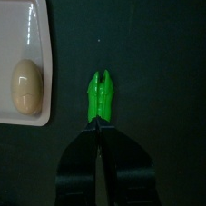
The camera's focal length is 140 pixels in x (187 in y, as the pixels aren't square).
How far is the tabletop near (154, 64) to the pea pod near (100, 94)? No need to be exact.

85 millimeters.

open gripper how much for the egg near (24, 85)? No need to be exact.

43 millimeters.

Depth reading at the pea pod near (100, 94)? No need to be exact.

211 millimeters.

